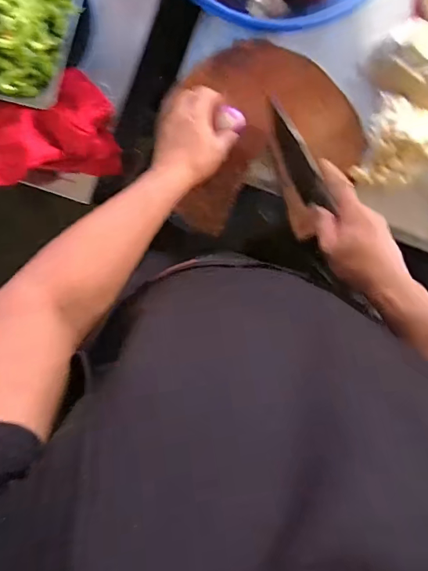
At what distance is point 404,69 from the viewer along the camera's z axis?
24.70 inches

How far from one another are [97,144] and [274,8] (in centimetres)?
35.4

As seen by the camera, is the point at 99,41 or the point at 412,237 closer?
the point at 99,41

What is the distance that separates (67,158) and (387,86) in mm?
529

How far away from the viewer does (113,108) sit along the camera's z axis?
2.140 ft

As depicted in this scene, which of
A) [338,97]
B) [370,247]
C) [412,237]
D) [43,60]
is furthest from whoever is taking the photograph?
[412,237]

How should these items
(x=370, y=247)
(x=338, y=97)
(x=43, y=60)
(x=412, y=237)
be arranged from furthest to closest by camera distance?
1. (x=412, y=237)
2. (x=338, y=97)
3. (x=43, y=60)
4. (x=370, y=247)

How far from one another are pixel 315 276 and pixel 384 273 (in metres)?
0.196

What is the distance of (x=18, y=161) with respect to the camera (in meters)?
0.603

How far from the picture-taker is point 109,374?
290 mm

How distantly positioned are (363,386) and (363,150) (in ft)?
1.555

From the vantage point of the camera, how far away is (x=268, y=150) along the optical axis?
2.161ft

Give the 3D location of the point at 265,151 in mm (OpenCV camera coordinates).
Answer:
(82, -219, 659)

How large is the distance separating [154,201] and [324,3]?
423mm

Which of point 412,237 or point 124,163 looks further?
point 412,237

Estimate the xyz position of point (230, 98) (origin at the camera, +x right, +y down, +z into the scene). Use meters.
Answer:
(0.026, -0.300, 0.637)

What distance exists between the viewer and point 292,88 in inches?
24.99

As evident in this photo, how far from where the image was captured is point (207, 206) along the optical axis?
0.659 meters

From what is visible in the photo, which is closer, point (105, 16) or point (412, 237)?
point (105, 16)

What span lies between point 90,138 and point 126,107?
83 mm

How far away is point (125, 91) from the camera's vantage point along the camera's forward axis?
65.3 cm

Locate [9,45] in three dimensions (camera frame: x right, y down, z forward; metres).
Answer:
(-0.289, -0.338, 0.539)

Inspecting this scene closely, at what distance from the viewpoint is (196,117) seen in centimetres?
52.8
